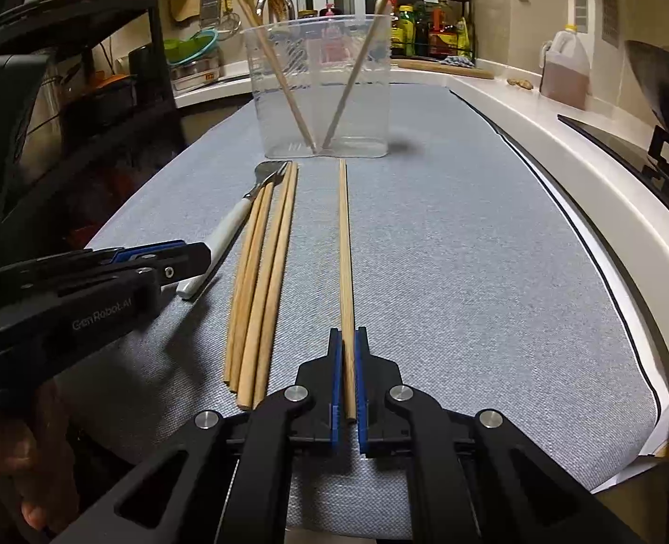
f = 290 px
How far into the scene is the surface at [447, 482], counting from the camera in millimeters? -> 43
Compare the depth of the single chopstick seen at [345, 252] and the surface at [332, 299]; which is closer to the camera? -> surface at [332, 299]
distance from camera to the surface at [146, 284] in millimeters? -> 87
